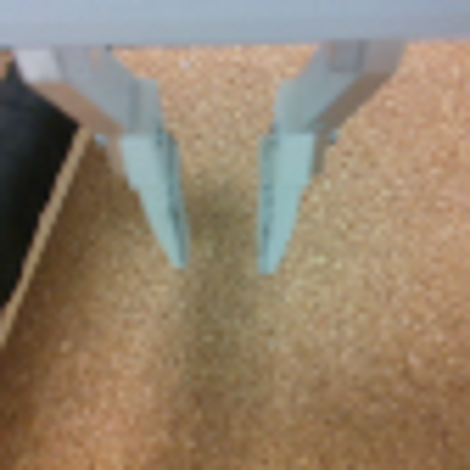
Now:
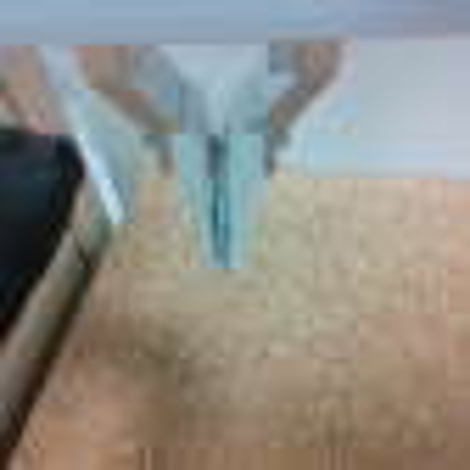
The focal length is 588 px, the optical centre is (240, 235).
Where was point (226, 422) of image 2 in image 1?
out of view
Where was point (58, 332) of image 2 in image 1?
out of view
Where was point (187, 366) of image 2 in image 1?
out of view
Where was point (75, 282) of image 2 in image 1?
out of view
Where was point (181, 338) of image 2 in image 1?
out of view
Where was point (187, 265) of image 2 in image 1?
out of view
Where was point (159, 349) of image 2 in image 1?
out of view
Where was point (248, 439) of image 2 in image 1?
out of view
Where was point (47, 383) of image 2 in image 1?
out of view
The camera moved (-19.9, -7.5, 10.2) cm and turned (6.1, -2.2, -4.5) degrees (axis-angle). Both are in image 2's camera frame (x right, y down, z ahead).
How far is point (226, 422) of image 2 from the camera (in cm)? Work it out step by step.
Match in image 1: out of view, so can't triangulate
Estimated depth ≈ 30.0 cm
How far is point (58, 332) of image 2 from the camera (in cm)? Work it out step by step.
Match in image 1: out of view, so can't triangulate
Estimated depth ≈ 35.7 cm
